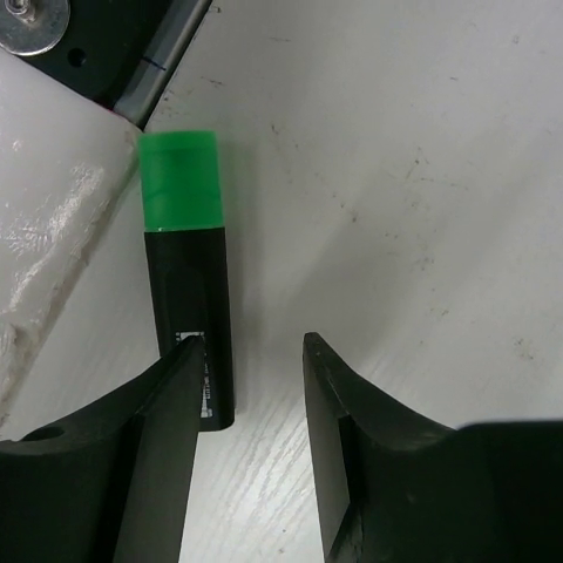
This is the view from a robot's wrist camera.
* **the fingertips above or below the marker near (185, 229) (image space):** below
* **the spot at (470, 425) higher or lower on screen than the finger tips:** lower
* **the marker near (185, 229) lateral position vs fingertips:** 21 mm to the left
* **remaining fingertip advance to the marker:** 27 mm
